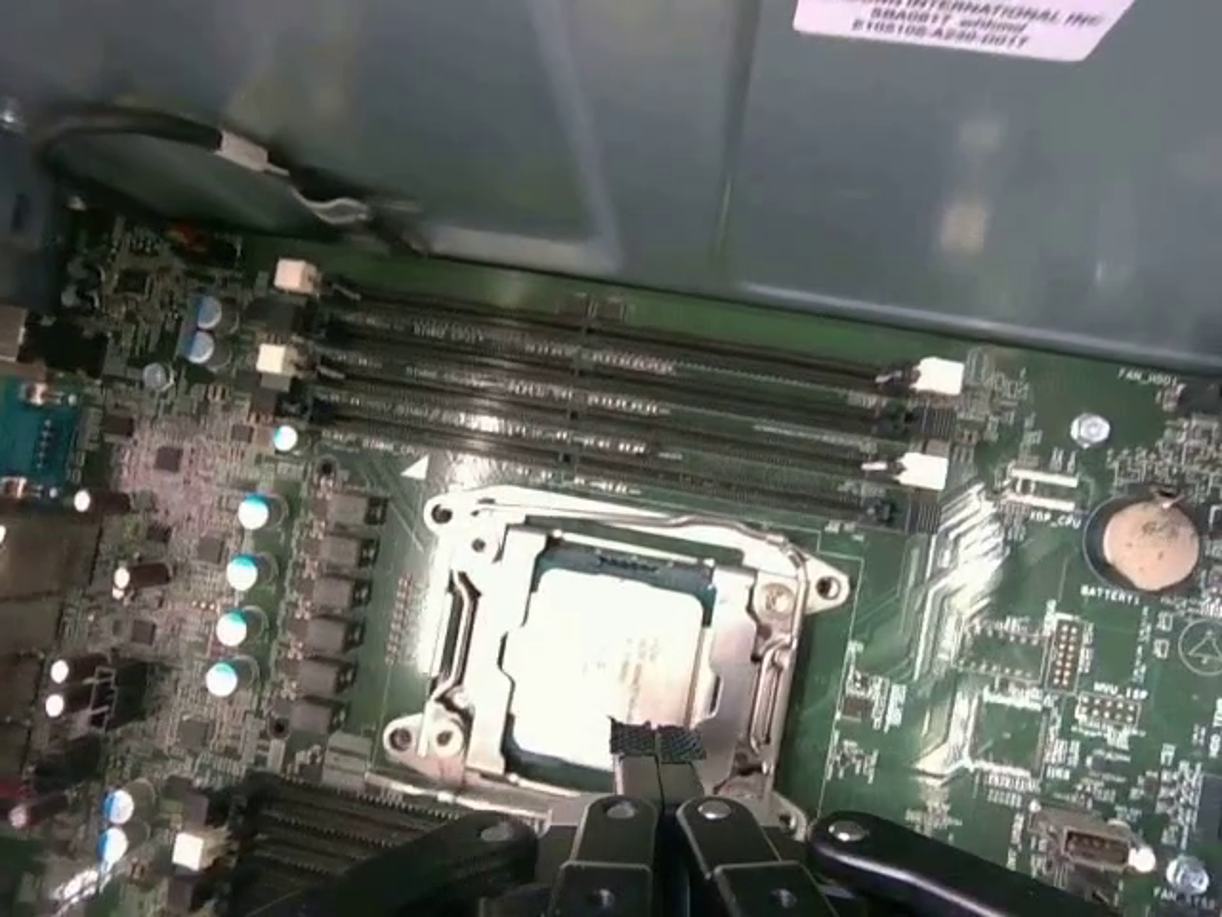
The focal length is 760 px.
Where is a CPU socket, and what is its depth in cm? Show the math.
Position in the image: (592, 612)
Endpoints: (440, 637), (787, 693)
Apparent span = √((787 - 440)² + (693 - 637)²) = 351 px
True span ≈ 8.3 cm
Depth = focal length · true span / apparent span = 760 · 8.3 / 351 = 18.0 cm
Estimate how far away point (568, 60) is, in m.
0.096
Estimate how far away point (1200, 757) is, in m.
0.170
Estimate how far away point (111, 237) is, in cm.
20.3
